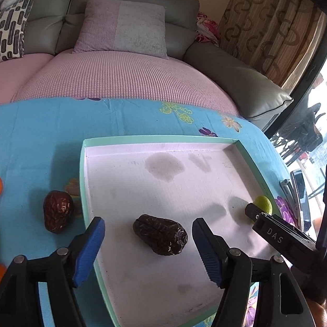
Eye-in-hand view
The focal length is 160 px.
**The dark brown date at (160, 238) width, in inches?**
1.4 inches.

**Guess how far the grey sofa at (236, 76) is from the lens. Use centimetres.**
49.5 centimetres.

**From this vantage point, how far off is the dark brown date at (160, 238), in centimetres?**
14.1 centimetres.

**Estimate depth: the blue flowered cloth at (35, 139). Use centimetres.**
19.7 centimetres.

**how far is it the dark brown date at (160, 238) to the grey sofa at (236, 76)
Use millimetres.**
691 millimetres.

